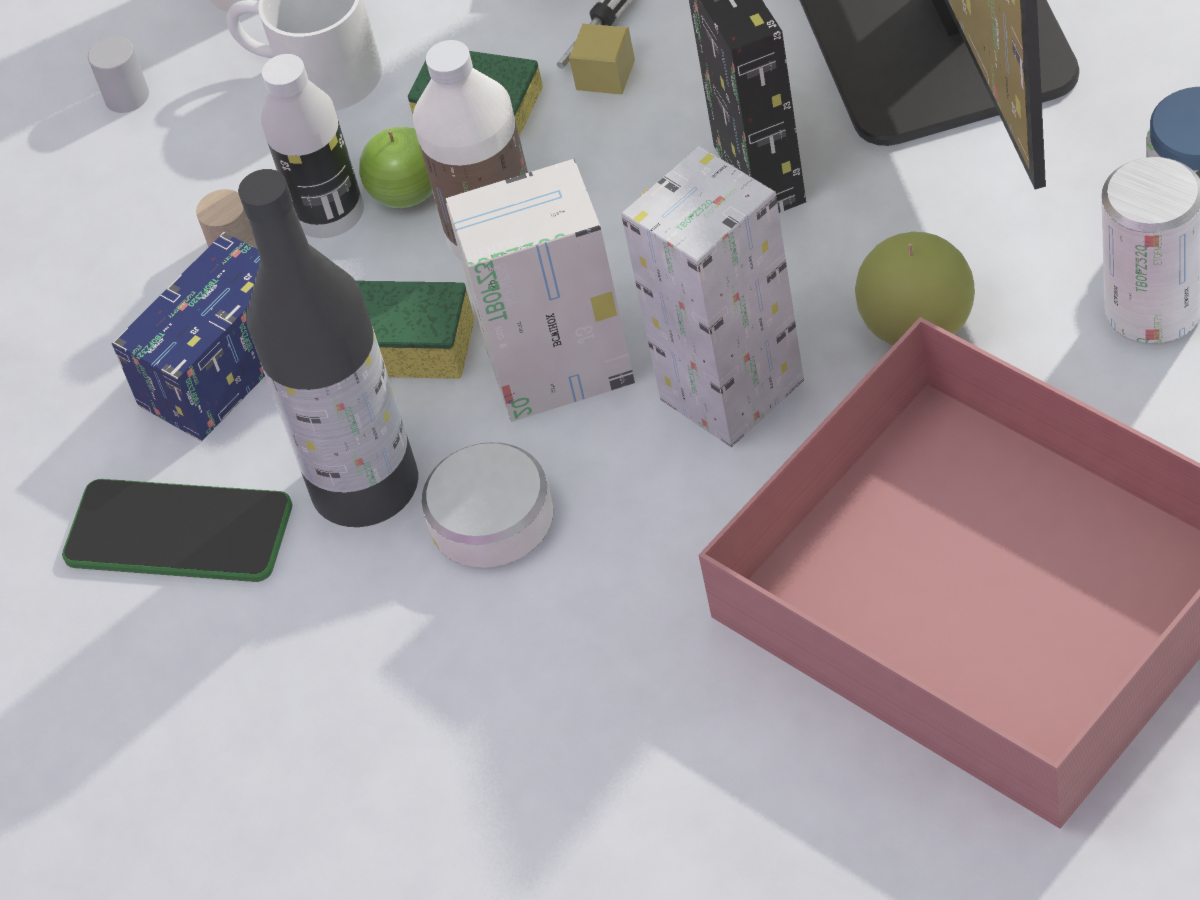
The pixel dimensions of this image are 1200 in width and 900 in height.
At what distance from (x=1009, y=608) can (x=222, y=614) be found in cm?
52.3

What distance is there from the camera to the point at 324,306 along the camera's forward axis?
1929 millimetres

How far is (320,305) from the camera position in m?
1.927

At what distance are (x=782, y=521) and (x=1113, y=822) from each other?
11.82 inches

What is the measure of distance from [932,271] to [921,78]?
0.814ft

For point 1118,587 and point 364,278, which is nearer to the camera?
point 1118,587

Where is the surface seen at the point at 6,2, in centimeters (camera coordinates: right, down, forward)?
(-47.6, -35.9, 246.3)

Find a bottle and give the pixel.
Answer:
(309, 149)

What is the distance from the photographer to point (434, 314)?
213.8cm

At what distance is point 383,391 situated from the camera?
2011 millimetres

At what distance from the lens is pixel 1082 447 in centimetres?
200.3

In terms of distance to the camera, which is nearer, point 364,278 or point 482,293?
point 482,293

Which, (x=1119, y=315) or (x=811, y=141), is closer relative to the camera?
(x=1119, y=315)

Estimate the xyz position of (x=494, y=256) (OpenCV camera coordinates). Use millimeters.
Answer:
(-69, -126, 1993)

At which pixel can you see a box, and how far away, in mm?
(542, 289), 2027 mm

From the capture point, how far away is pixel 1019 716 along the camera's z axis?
1.912 meters

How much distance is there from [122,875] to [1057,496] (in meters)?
0.651

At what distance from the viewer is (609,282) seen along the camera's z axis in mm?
2040

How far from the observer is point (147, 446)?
215.6 centimetres
